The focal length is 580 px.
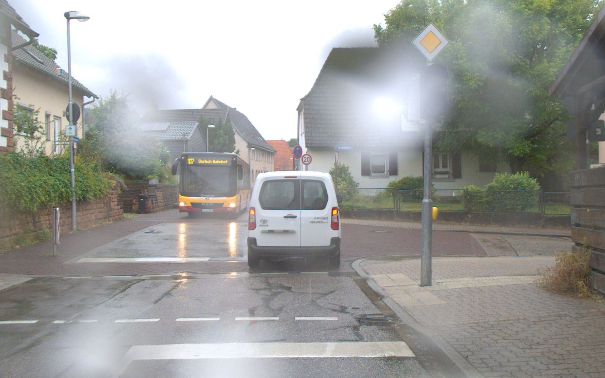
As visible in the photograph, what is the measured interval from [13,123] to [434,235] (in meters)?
13.6

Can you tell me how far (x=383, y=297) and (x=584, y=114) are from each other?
3614 mm

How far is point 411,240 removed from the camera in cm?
1621

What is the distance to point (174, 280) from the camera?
9.91 m

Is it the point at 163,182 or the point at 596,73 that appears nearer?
the point at 596,73

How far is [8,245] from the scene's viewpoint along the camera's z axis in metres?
13.3

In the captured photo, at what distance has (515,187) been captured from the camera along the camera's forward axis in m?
21.7

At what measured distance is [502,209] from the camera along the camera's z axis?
21.8 m

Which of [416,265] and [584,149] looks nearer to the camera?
[584,149]

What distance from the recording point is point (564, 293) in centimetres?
743

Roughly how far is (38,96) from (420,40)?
23.7m

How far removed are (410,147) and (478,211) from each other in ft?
35.7

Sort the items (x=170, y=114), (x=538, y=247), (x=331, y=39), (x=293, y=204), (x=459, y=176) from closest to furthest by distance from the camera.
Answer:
(x=331, y=39), (x=293, y=204), (x=538, y=247), (x=459, y=176), (x=170, y=114)

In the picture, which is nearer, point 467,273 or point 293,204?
point 467,273

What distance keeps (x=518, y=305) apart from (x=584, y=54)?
3.17 meters

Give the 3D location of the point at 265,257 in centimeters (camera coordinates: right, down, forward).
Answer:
(-68, 119, 1055)

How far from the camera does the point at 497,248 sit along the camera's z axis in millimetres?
15331

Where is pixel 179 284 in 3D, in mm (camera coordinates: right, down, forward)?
(-1996, 1467, 9377)

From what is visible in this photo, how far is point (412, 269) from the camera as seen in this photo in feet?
33.9

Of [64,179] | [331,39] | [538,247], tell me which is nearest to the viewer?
[331,39]

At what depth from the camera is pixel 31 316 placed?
47.3ft

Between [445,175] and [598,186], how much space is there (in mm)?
25972

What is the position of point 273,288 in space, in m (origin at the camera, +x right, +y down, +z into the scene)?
(-0.52, 1.71, 10.42)
